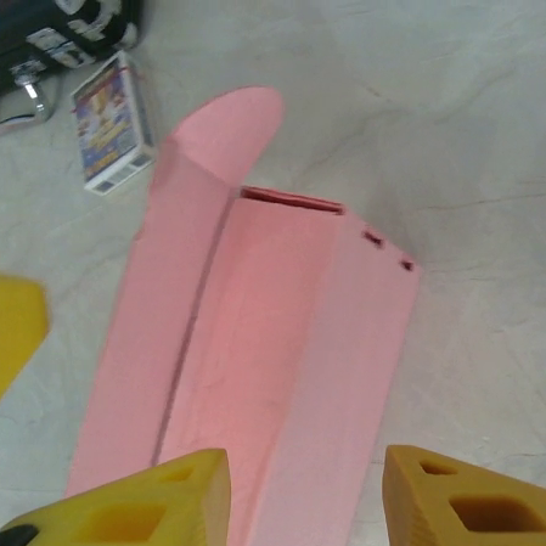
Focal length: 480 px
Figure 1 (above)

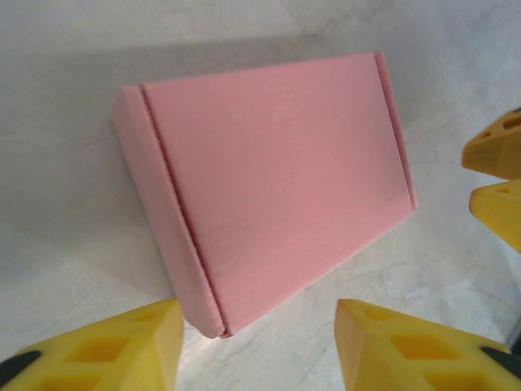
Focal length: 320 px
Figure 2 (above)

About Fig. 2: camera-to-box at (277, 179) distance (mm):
140
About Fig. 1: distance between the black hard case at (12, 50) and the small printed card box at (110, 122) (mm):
115
